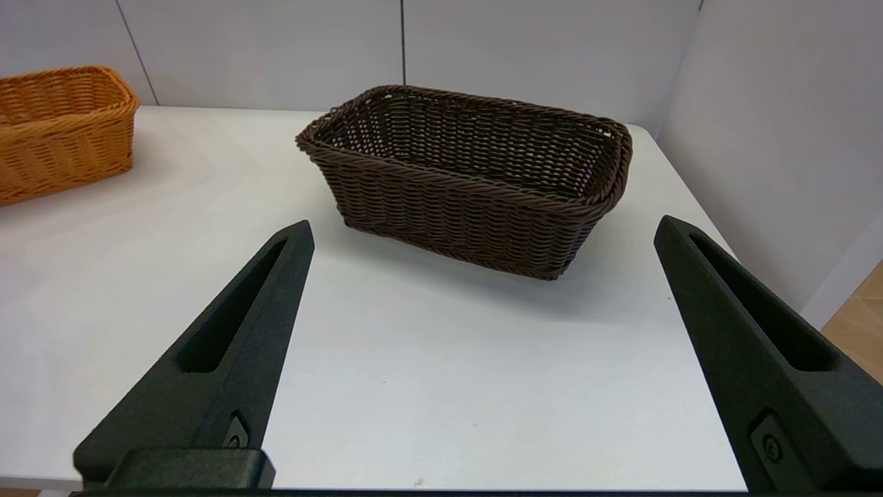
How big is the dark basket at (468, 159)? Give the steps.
Physical span ≈ 26.9 cm
Edges: (295, 142), (614, 207)
Apparent span = sqrt((614 - 295)^2 + (207 - 142)^2) = 326 px
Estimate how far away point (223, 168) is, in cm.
54.4
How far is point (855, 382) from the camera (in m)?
0.071
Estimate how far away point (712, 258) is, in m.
0.099
